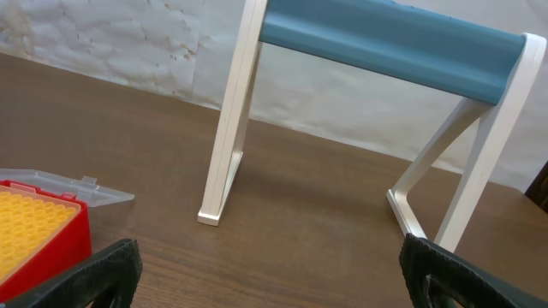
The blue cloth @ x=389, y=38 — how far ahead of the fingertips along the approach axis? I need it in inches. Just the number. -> 9.3
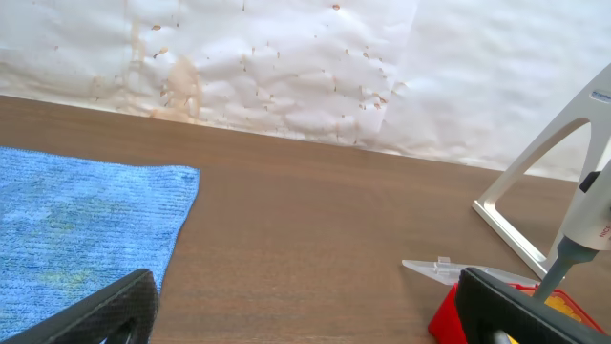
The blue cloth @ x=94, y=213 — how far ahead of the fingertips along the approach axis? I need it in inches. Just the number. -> 7.7
